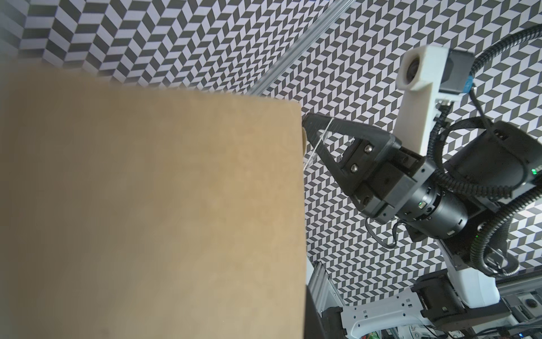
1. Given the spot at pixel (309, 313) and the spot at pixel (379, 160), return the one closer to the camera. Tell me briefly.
The spot at pixel (309, 313).
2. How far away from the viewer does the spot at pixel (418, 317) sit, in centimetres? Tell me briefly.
38.8 cm.
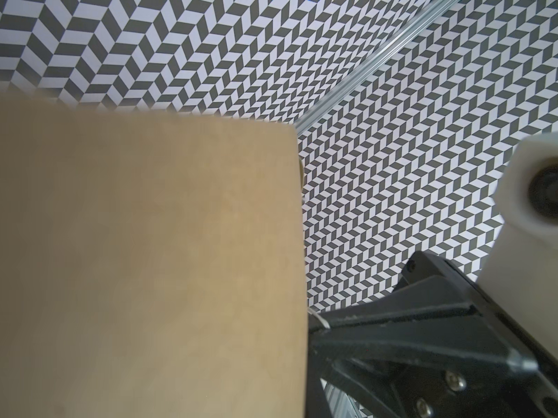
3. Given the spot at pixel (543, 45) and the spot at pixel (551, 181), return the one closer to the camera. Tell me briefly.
The spot at pixel (551, 181).
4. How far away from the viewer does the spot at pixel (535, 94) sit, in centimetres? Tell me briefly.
55.4 cm.
